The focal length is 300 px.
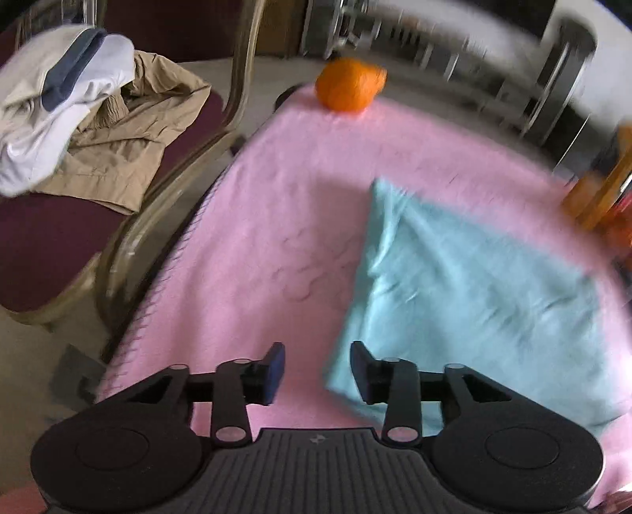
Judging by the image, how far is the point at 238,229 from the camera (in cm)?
25.1

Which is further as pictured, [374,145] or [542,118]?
[542,118]

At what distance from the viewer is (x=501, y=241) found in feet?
1.016

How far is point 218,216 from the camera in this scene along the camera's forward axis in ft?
0.838

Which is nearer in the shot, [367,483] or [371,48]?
[367,483]

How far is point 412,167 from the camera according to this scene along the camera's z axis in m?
0.364

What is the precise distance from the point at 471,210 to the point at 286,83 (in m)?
1.532

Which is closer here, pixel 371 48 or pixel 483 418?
pixel 483 418

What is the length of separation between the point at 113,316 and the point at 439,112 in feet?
6.691

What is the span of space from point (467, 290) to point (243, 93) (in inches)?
15.18

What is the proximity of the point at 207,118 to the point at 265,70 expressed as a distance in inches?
65.79

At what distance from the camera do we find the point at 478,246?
0.293m

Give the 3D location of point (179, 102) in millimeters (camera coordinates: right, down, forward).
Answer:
(-154, -194, 254)

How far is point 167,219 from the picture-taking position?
262mm

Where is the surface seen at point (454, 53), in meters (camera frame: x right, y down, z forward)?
(0.957, -1.583, 1.446)

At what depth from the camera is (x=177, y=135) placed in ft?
0.800

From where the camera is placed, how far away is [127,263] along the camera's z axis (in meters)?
0.212

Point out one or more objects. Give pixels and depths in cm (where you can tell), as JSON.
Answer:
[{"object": "orange", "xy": [350, 89], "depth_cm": 36.7}, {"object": "chair", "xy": [59, 245]}, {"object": "teal cloth", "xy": [466, 292], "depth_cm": 25.0}, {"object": "pink towel", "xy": [276, 206], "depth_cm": 27.4}]
